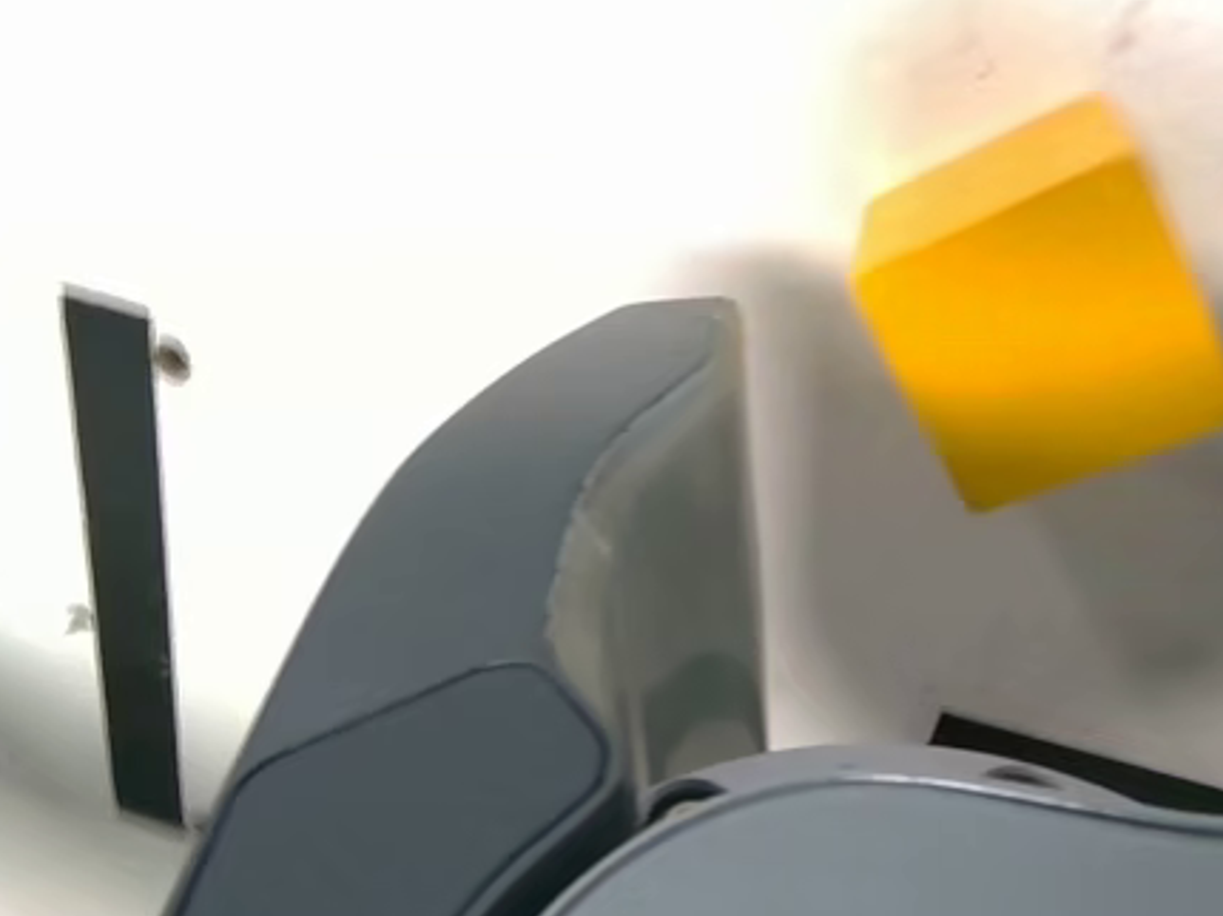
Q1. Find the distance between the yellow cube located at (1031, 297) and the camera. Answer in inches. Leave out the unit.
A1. 5.6

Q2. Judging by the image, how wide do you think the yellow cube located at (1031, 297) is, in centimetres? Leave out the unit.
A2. 3.9

